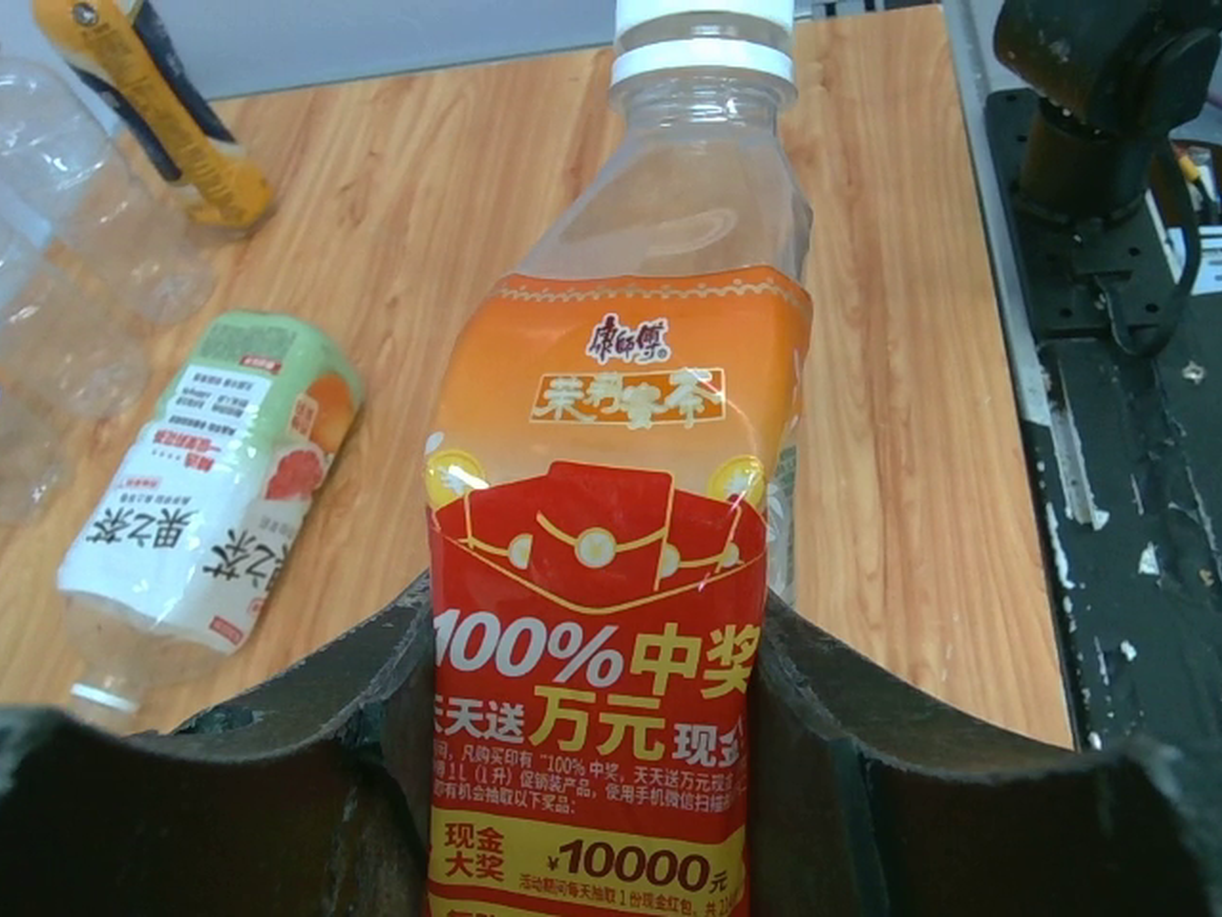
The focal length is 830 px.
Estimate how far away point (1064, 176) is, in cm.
43.1
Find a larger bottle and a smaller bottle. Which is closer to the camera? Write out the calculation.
Larger bottle: at (611, 440), depth ≈ 9.8 cm
Smaller bottle: at (31, 132), depth ≈ 46.5 cm
Depths: 9.8 < 46.5
Answer: larger bottle
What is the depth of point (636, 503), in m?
0.096
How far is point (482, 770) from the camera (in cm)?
9.8
